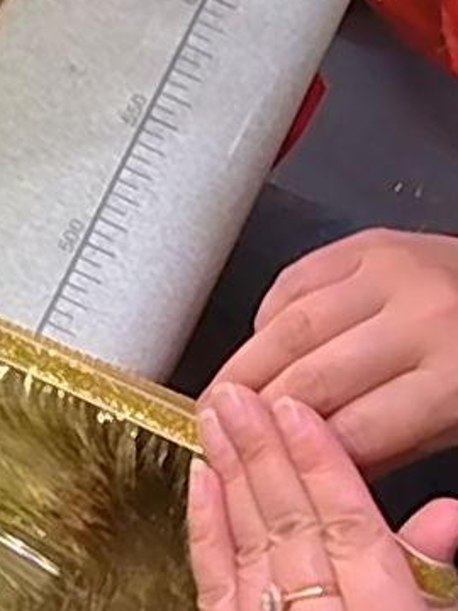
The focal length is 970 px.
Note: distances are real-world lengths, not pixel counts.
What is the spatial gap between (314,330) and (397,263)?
0.121ft

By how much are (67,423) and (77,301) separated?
0.041m

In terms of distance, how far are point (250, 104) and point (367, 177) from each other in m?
0.733

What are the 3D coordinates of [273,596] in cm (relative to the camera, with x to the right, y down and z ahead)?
(1.2, 8.1, 28.2)

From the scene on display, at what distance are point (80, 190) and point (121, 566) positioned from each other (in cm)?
13.4

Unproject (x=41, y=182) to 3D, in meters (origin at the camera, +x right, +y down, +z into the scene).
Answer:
(-0.066, -0.043, 0.335)

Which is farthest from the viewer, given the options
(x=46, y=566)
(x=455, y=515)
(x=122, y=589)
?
(x=122, y=589)

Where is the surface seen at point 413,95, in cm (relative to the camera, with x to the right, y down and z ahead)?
(20.8, -23.7, 109.7)

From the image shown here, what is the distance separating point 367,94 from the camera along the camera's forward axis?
42.57 inches

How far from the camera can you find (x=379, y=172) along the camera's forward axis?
1.069m

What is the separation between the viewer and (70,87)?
33.9cm

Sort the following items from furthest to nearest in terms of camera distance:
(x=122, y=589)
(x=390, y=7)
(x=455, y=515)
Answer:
(x=390, y=7), (x=122, y=589), (x=455, y=515)

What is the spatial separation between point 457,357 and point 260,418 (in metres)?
0.062

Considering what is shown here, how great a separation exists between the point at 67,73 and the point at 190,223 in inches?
2.75

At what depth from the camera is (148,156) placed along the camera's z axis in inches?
13.34

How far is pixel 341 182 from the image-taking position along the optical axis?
1.053 meters

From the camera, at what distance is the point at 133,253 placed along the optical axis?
0.335 meters

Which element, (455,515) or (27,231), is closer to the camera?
(455,515)

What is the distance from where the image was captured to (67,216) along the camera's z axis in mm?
334

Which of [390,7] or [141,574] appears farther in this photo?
[390,7]

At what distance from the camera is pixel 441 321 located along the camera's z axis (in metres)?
0.304

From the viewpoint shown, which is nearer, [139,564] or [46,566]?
[46,566]

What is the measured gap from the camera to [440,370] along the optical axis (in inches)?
11.82
